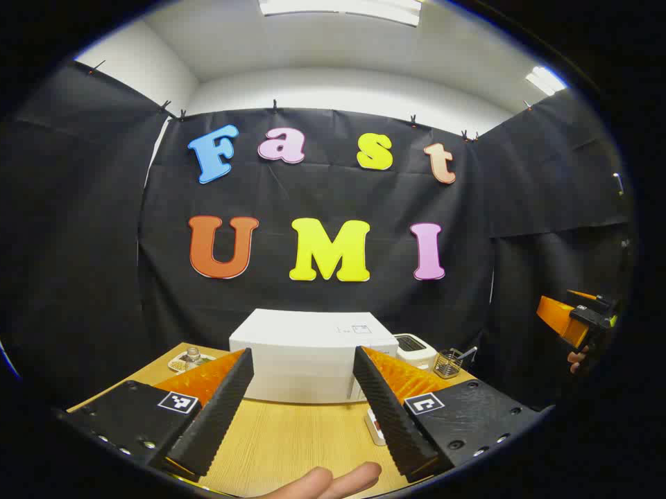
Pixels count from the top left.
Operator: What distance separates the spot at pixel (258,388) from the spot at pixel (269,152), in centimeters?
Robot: I get 105.2 cm.
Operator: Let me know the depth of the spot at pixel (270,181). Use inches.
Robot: 36.2 in, roughly.
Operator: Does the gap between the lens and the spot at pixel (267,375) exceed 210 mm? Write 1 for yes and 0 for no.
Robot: 1
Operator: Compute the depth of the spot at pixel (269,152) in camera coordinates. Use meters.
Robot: It's roughly 0.927 m from the lens.
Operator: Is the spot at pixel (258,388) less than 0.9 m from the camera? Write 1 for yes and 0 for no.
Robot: 1
